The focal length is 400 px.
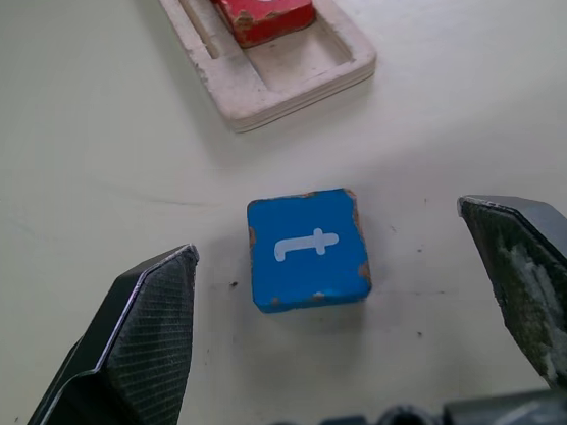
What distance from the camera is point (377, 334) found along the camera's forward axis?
0.347ft

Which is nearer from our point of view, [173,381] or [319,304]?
[173,381]

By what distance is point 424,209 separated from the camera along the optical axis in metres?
0.12

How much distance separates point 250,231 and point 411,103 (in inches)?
2.96

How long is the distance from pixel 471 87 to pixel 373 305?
0.286 ft

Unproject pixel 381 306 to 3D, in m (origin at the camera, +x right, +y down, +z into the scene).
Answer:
(0.027, 0.026, 0.109)

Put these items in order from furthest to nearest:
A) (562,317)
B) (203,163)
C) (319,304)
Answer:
(203,163)
(319,304)
(562,317)

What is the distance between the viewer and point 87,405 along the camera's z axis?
2.37 inches

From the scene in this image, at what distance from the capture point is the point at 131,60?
154 millimetres

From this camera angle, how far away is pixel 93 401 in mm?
61

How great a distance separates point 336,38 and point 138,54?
0.248 ft

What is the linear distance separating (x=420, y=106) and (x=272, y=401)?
105 millimetres

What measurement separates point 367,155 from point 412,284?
0.04 m

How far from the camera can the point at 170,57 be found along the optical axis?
0.15 m

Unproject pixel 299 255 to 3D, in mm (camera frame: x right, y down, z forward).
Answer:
(4, 11, 104)

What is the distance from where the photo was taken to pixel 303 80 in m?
0.14

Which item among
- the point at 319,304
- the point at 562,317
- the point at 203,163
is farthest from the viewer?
the point at 203,163

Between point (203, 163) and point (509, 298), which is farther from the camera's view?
point (203, 163)

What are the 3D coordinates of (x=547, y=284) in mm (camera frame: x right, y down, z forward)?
(45, 12, 67)

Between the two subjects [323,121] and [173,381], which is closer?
[173,381]

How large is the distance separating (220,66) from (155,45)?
35 millimetres

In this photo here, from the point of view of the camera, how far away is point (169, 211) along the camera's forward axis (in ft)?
0.41

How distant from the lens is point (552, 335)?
67 mm
